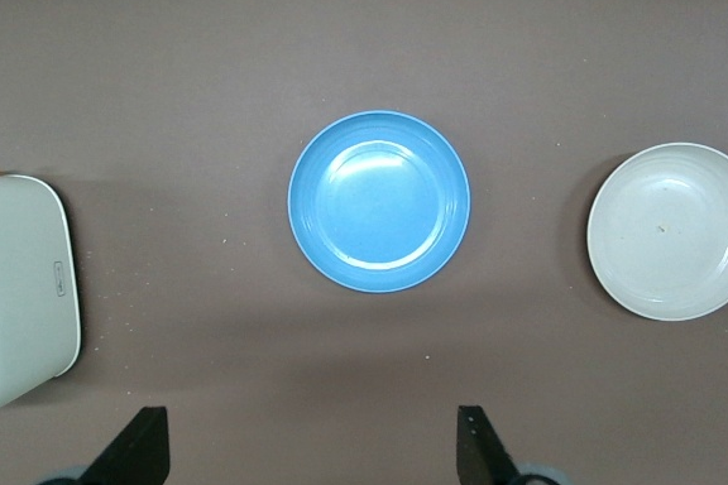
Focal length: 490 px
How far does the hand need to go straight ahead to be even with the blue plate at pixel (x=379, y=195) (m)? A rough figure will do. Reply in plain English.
The forward offset of the blue plate at pixel (x=379, y=195) from the gripper's fingertips along the gripper's axis is 0.39 metres.
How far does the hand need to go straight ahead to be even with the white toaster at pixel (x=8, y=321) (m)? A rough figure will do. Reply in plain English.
The forward offset of the white toaster at pixel (x=8, y=321) from the gripper's fingertips along the gripper's axis is 0.27 metres.
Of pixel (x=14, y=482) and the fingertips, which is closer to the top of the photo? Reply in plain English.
The fingertips are closer to the top edge than pixel (x=14, y=482).
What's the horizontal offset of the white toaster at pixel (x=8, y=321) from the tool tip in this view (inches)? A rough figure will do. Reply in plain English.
Compared with the fingertips, the white toaster at pixel (x=8, y=321) sits off to the side by 12 inches to the left.
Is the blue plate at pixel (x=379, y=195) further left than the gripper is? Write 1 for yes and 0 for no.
0
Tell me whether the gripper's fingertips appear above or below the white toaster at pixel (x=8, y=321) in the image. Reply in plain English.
In the image, the gripper's fingertips are below the white toaster at pixel (x=8, y=321).
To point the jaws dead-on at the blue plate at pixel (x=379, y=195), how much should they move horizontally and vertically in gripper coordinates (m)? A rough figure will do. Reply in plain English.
In gripper coordinates, pointing the fingers straight at the blue plate at pixel (x=379, y=195) calls for a shift of 0.05 metres to the right and 0.07 metres up.
